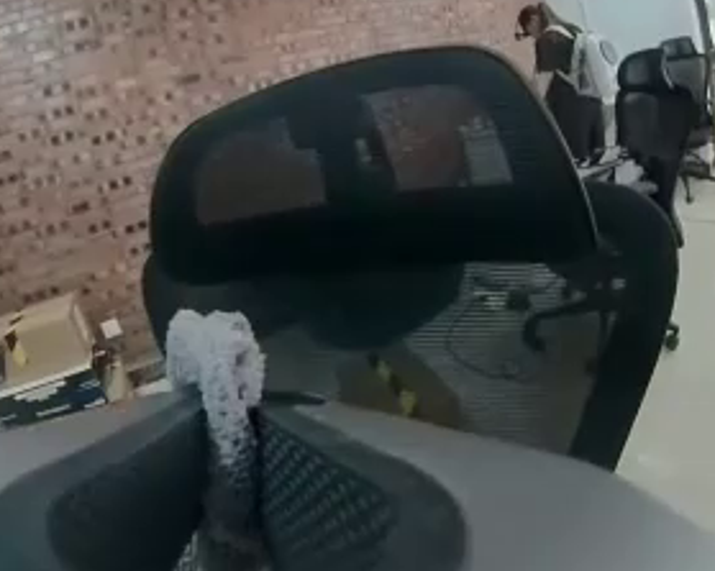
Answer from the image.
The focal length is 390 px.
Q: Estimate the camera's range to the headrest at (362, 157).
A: 260 millimeters
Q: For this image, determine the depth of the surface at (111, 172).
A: 1433 millimeters
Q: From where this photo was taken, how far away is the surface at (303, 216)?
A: 290 millimeters
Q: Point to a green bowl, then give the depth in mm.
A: not found
